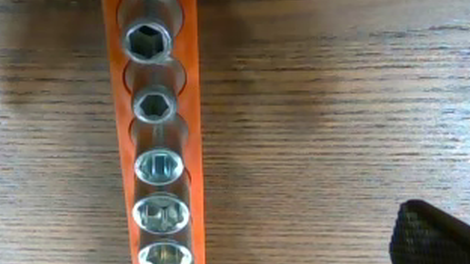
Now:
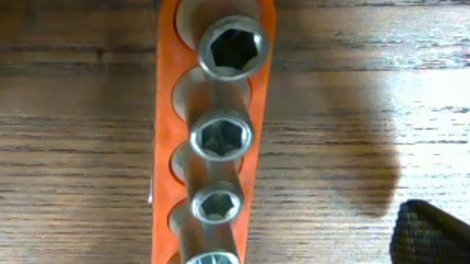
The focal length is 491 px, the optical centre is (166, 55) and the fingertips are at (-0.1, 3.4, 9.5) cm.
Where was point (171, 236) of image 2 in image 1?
[132, 146]
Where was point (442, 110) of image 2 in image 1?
[379, 35]
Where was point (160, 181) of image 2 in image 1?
[118, 95]
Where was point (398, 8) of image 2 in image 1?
out of view
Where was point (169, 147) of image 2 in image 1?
[121, 63]
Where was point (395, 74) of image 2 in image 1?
[328, 1]
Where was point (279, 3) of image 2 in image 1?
out of view
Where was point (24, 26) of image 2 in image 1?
out of view
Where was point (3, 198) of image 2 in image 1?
[1, 124]
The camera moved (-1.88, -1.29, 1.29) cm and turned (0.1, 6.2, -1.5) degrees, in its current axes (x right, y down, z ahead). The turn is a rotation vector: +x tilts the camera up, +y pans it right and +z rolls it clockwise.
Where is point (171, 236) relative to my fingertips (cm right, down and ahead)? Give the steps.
In image 1: (132, 146)
Lens distortion: small
With the camera's turn undone = (132, 146) rotated by (-0.1, -6.2, 1.5) degrees = (76, 147)
Shift in x = 76 - 171 = -95 px
Pixels from centre = 76 - 166 = -90 px
Depth = (focal length * move right - pixels from centre * move ahead) / shift = (491 * (-1.88) - (-90) * 1.29) / (-95) = (-923.08 - (-116.1)) / (-95) = -806.98 / (-95) = 8.5 cm
Right of the camera = (x - centre x) * depth / focal length = (171 - 166) * 8.5 / 491 = 0.1 cm
Down from the camera = (y - centre y) * depth / focal length = (236 - 55) * 8.5 / 491 = 3.1 cm
From the fingertips = (right, down, depth) - fingertips = (0.1, 3.1, 8.5) - (-0.1, 3.4, 9.5) = (0.2, -0.3, -1.0) cm
Between the fingers? yes
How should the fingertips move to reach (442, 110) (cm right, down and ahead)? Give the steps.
In image 1: (379, 35)
Lens distortion: small
With the camera's turn undone = (379, 35) rotated by (-0.1, -6.2, 1.5) degrees = (319, 41)
Shift in x = 319 - 442 = -123 px
Pixels from centre = 319 - 166 = 153 px
Depth = (focal length * move right - pixels from centre * move ahead) / shift = (491 * (-1.88) - 153 * 1.29) / (-123) = (-923.08 - 197.37) / (-123) = -1120.45 / (-123) = 9.1 cm
Right of the camera = (x - centre x) * depth / focal length = (442 - 166) * 9.1 / 491 = 5.1 cm
Down from the camera = (y - centre y) * depth / focal length = (110 - 55) * 9.1 / 491 = 1.0 cm
From the fingertips = (right, down, depth) - fingertips = (5.1, 1.0, 9.1) - (-0.1, 3.4, 9.5) = (5.2, -2.4, -0.4) cm
Between the fingers? no
